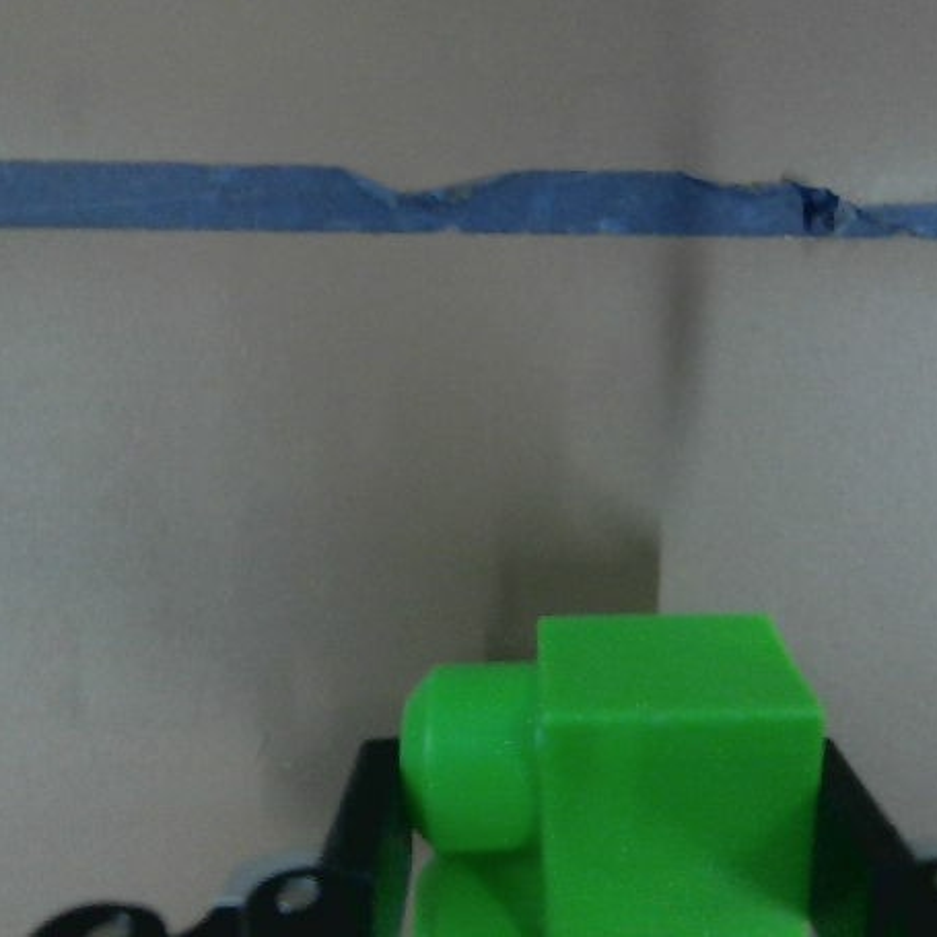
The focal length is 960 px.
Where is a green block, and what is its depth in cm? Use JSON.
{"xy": [618, 787], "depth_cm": 12.6}
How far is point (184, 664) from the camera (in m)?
0.170
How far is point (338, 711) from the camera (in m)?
0.175
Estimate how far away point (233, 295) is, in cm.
15.4
